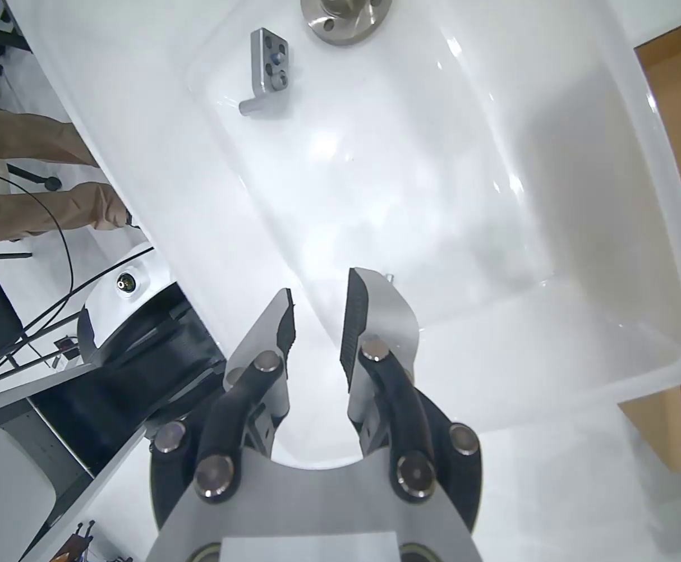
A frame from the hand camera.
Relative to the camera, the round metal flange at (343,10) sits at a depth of 0.155 m.
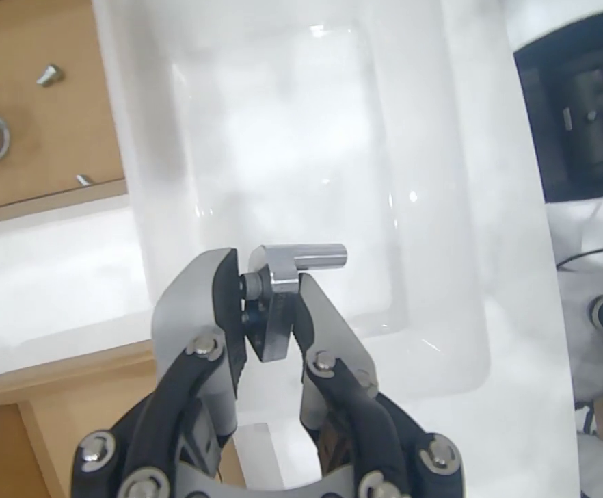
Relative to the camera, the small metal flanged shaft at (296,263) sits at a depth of 0.130 m.
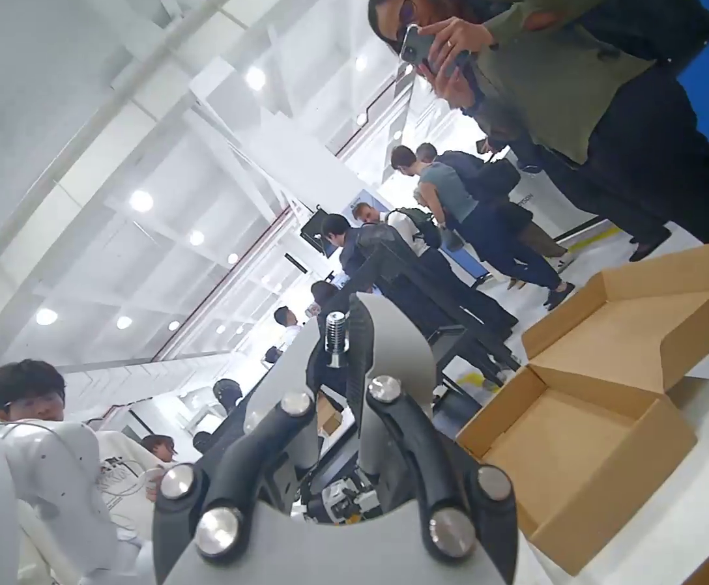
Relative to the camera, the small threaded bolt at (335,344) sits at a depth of 0.117 m.
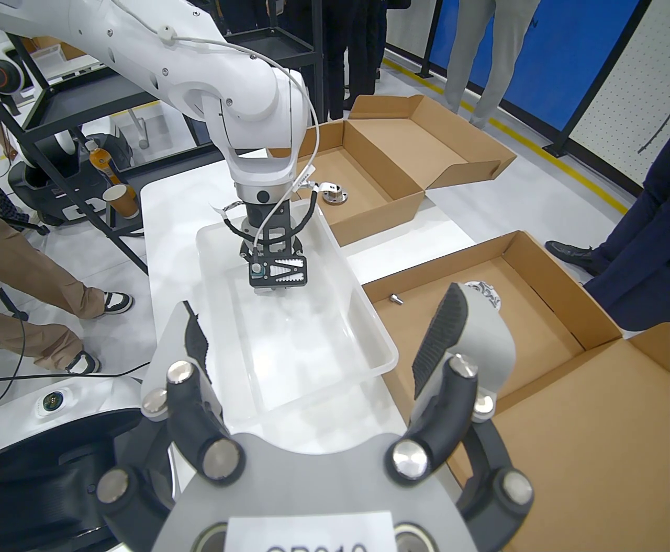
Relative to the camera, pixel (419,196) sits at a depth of 0.477 m.
